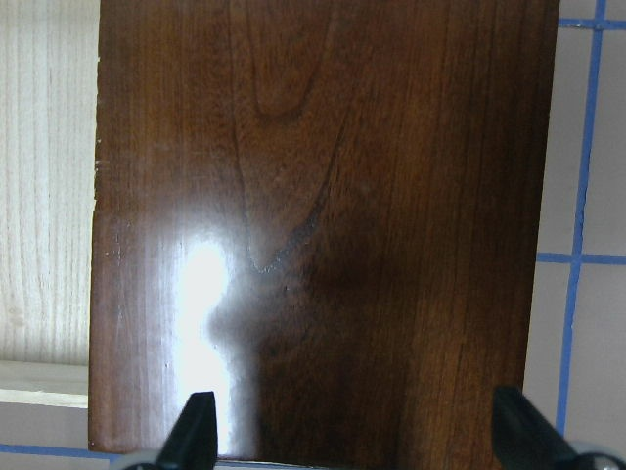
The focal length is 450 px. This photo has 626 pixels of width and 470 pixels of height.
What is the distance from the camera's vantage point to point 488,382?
262mm

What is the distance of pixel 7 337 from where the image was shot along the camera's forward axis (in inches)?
14.16

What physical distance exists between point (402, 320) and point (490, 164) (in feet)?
0.334

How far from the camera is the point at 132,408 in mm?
268

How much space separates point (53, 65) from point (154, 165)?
0.512 ft

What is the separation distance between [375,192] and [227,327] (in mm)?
116

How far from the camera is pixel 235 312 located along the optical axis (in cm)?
26.3

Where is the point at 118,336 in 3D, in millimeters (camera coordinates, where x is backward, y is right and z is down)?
(-265, -116, 60)

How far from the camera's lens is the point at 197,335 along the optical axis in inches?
10.42

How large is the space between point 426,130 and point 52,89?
0.914 ft

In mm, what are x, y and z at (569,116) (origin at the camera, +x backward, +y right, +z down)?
(-470, 263, -123)

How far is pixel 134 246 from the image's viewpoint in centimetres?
26.2

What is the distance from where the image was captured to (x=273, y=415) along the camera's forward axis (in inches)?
10.47

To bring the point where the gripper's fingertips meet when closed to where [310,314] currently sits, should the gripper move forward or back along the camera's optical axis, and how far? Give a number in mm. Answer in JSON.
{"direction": "forward", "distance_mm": 101}

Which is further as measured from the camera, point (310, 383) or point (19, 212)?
point (19, 212)

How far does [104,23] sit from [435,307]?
0.247m

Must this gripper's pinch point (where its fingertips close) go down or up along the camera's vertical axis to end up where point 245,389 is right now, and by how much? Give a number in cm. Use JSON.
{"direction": "down", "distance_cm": 3.3}

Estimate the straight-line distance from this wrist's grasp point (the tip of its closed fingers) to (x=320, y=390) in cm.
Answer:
10.9

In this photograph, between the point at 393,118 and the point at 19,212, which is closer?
the point at 393,118

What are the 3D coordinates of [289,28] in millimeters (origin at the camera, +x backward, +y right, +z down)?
(-253, -16, -115)

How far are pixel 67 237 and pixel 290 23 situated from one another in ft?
0.776

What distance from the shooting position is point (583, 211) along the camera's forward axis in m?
0.478

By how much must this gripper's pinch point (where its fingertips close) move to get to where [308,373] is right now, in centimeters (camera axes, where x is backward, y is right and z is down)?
(-10.3, -1.7, 2.3)

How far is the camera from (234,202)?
259 mm

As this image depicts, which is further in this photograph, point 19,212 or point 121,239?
point 19,212
